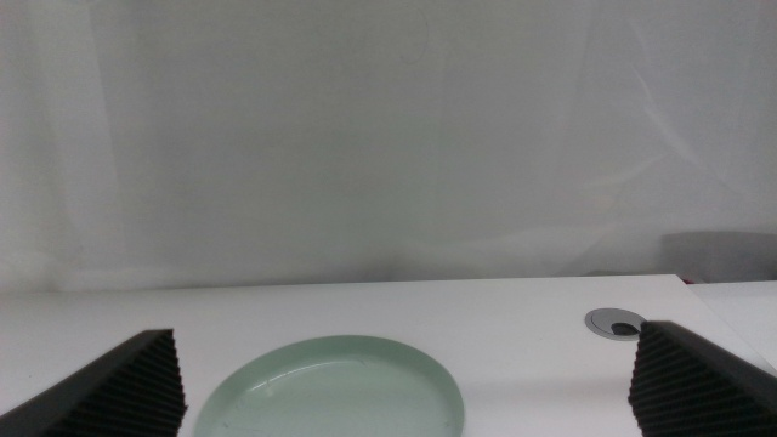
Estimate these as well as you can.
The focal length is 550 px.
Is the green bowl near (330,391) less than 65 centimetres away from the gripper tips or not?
Yes.
